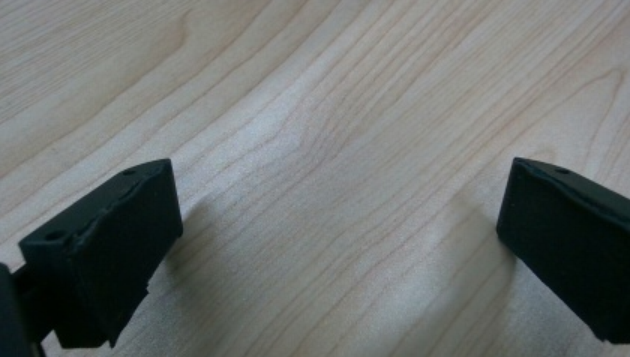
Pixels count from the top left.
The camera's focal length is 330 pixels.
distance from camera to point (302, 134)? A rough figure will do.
The camera is 11 centimetres from point (302, 134).
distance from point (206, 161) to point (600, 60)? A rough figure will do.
Looks like 15 centimetres.
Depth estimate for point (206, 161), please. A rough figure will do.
Its depth is about 10 centimetres.
